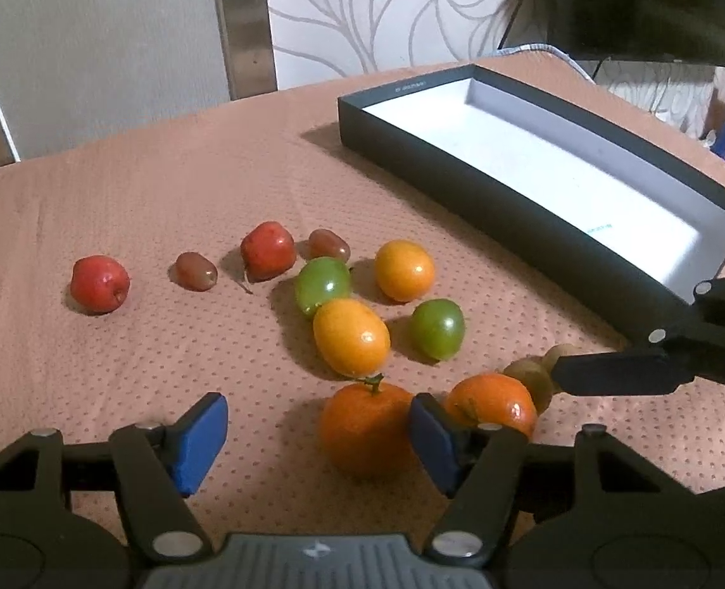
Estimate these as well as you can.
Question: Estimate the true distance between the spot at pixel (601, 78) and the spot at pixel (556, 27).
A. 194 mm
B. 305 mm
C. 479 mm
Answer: B. 305 mm

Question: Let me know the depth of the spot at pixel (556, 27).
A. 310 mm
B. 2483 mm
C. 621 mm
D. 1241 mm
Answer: C. 621 mm

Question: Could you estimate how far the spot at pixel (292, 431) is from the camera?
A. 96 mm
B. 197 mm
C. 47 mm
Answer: B. 197 mm

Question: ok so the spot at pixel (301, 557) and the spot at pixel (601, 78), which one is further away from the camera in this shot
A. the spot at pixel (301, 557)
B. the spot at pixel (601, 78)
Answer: B. the spot at pixel (601, 78)

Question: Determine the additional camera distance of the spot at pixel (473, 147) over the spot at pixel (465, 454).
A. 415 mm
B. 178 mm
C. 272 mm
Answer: C. 272 mm

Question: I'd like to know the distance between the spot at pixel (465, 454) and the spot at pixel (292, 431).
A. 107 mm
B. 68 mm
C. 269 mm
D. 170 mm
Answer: A. 107 mm

